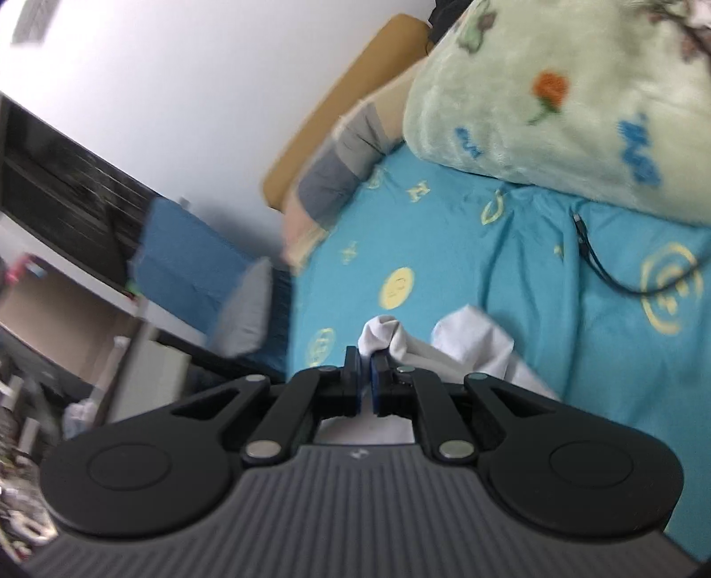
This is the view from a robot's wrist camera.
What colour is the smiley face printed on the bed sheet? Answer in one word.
Yellow
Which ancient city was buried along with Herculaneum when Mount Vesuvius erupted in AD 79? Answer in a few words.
Pompeii
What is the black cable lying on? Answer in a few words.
A bed with a patterned sheet
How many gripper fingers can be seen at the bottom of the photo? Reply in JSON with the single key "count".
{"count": 2}
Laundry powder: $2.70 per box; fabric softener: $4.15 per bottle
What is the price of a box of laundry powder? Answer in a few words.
$2.70 per box
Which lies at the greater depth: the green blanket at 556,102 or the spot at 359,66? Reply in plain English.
I'd go with the spot at 359,66.
